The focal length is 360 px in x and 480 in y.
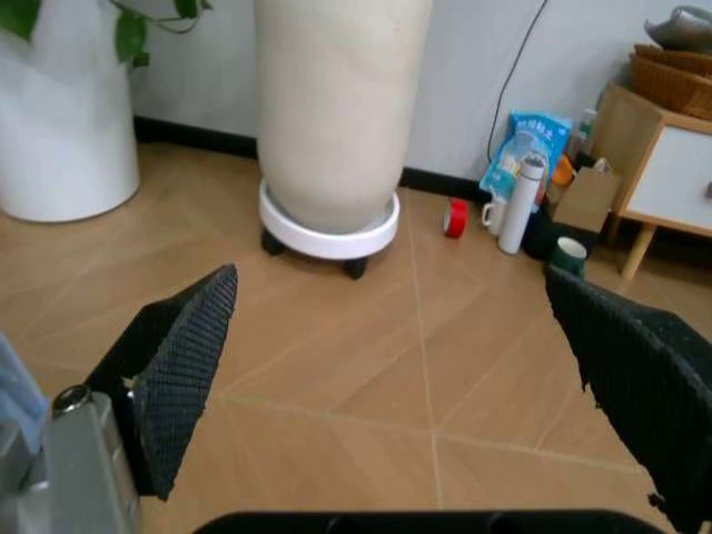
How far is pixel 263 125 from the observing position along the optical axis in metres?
0.82

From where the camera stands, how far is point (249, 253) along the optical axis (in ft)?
3.13

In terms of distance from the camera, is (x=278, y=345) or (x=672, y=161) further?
(x=672, y=161)

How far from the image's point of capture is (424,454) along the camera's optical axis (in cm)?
64.3

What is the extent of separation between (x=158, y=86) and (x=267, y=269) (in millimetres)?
760

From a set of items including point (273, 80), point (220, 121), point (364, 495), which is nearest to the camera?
point (364, 495)

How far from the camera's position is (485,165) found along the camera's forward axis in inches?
51.44

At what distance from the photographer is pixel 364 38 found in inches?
26.37

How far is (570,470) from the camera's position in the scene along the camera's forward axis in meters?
0.66

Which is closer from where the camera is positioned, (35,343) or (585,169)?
(35,343)

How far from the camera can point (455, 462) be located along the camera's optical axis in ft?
2.10

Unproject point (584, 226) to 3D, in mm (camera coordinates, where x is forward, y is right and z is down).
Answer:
(1066, 693, -103)

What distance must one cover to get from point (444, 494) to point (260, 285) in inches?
21.13

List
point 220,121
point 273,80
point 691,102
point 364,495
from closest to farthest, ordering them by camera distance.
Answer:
point 364,495
point 273,80
point 691,102
point 220,121

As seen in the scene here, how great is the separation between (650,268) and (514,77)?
2.199 ft

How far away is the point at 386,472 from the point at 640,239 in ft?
3.29

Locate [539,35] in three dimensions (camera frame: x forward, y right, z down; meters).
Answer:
(1.127, 0.590, -0.566)

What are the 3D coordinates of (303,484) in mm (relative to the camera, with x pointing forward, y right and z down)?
(579, -81, 258)

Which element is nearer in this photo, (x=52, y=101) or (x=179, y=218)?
(x=52, y=101)

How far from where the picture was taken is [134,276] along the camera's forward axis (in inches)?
32.87

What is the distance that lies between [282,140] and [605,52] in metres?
1.07

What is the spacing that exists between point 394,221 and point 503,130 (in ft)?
1.92

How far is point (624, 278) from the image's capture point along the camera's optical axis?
1.13 metres
